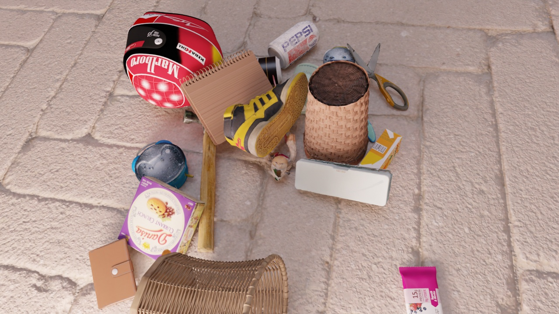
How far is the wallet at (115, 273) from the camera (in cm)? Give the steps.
Edges: (107, 244), (118, 301)
Physical size ≈ 11.9 cm
Apparent size = sqrt((118 - 107)^2 + (301 - 244)^2) = 58 px
Focal length ≈ 400 px
Distance = focal length * physical size / apparent size = 400 * 11.9 / 58 = 82.1 cm
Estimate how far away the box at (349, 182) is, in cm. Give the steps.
Edges: (295, 175), (390, 189)
Physical size ≈ 19.8 cm
Apparent size = sqrt((390 - 295)^2 + (189 - 175)^2) = 96 px
Distance = focal length * physical size / apparent size = 400 * 19.8 / 96 = 82.5 cm
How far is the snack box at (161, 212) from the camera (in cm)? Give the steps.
Edges: (174, 187), (146, 255)
Physical size ≈ 15.4 cm
Apparent size = sqrt((174 - 146)^2 + (255 - 187)^2) = 74 px
Distance = focal length * physical size / apparent size = 400 * 15.4 / 74 = 83.2 cm
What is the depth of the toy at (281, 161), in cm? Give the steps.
Edges: (295, 136), (265, 167)
Physical size ≈ 9.6 cm
Apparent size = sqrt((295 - 265)^2 + (167 - 136)^2) = 43 px
Distance = focal length * physical size / apparent size = 400 * 9.6 / 43 = 89.3 cm
